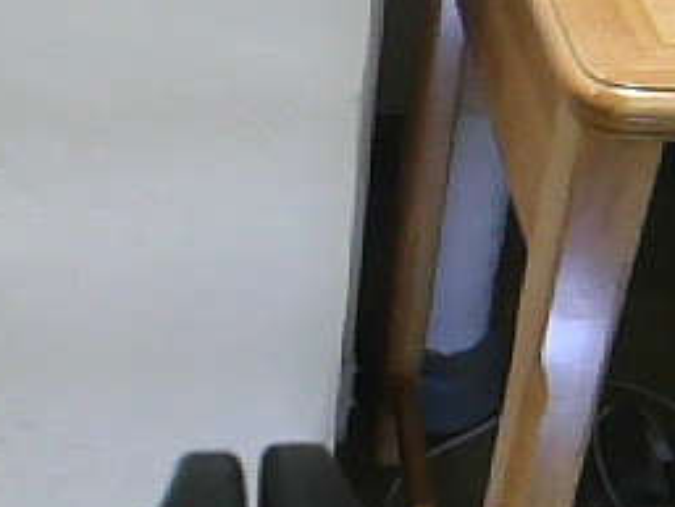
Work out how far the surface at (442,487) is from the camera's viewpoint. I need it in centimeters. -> Roughly 138.7 cm
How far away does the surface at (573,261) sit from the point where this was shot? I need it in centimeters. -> Roughly 63.4 cm
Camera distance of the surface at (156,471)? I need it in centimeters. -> Roughly 108.8 cm
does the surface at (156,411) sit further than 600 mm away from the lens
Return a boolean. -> True
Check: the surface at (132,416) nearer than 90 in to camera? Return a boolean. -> True
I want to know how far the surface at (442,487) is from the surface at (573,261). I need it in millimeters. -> Roughly 791 mm
